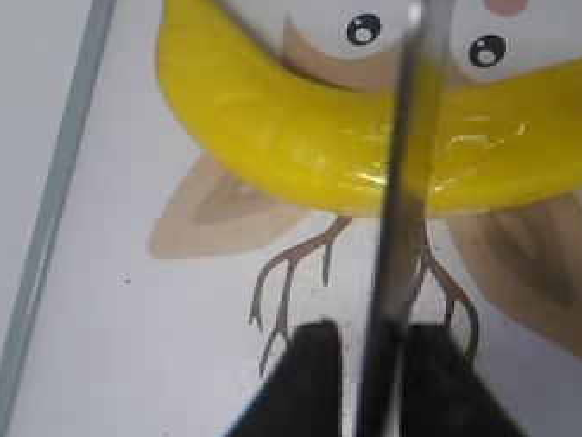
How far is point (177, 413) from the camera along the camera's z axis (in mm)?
269

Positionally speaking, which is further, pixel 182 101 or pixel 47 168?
pixel 47 168

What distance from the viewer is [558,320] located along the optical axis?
0.797ft

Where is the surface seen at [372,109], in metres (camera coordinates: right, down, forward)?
(0.022, -0.029, 0.225)

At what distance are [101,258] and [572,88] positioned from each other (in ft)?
0.508

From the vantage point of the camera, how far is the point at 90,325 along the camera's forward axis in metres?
0.277

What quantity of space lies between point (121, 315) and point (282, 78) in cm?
9.5

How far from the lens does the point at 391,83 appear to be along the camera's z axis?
25.6cm

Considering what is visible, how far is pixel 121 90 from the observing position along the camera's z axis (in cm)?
27.8

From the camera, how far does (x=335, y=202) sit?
23.2 cm

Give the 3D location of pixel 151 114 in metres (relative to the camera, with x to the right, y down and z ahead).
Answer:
(-0.045, -0.033, 0.275)

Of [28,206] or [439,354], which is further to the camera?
[28,206]

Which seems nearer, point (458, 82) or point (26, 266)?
point (458, 82)

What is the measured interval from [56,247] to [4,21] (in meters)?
0.080

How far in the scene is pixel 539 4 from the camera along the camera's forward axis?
0.810ft

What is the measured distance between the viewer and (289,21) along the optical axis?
0.867ft

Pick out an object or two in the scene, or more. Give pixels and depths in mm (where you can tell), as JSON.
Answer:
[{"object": "thin blade", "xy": [413, 121]}, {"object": "banana", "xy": [456, 113], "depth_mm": 217}]

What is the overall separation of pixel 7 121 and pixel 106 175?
4.1cm
